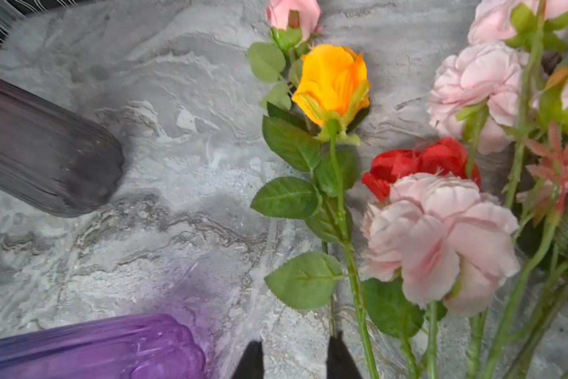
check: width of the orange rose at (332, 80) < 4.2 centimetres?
no
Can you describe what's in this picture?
Several artificial-looking flowers in pink, red and yellow-orange lie on a grey marbled surface, mostly toward the right. On the left are two ribbed, see-through containers, one dark grey and one purple. The dark tips of a gripper show at the bottom edge.
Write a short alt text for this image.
Colourful flowers and two translucent vase-like containers lying on a grey marbled surface, seen from above a gripper.
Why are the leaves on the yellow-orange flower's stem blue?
They aren't blue; the leaves on that stem are green.
